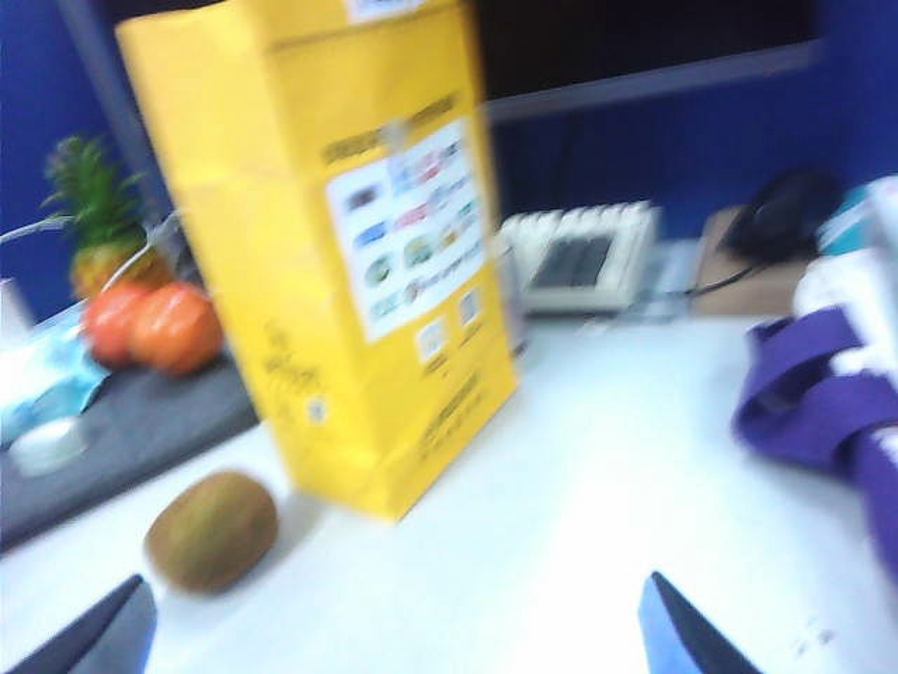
Lining my fingers up with the bag at (316, 125) takes a sideways move of six centimetres to the left.
The bag at (316, 125) lies ahead of the gripper tips, along the gripper axis, by twenty-three centimetres.
